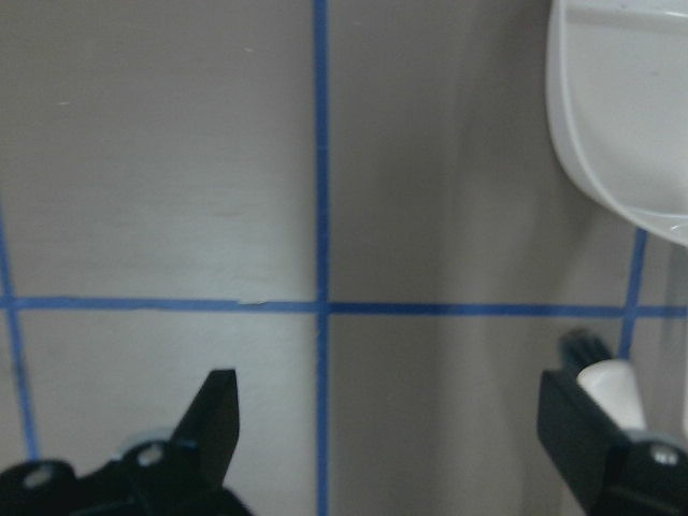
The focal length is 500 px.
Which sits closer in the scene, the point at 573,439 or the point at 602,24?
the point at 573,439

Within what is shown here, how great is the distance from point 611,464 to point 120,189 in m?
0.34

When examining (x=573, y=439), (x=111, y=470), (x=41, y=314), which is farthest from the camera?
(x=41, y=314)

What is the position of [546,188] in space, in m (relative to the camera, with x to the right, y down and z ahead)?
(0.142, -0.049, 0.358)

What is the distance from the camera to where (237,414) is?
13.4cm

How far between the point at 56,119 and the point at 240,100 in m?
0.13

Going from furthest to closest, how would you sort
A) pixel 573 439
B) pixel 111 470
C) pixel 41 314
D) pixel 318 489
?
1. pixel 318 489
2. pixel 41 314
3. pixel 573 439
4. pixel 111 470

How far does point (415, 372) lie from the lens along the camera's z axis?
381 mm

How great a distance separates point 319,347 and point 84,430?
0.635 ft

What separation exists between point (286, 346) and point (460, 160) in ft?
0.61

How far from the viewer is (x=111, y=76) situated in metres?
0.34

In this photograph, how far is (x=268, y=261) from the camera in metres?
0.36

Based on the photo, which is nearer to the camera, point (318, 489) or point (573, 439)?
point (573, 439)

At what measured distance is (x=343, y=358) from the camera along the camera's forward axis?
378 millimetres

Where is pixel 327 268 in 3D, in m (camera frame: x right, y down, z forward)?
(-0.016, 0.008, 0.364)

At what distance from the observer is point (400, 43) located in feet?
1.11

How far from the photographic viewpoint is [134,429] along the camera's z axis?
38.3cm

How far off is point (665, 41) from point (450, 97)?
0.493 feet

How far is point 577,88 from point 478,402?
24.0cm

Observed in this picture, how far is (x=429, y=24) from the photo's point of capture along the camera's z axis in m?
0.34

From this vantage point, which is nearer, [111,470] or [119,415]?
[111,470]

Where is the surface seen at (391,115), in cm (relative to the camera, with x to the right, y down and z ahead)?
(3.0, -9.8, 34.7)

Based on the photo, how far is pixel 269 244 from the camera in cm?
36.0
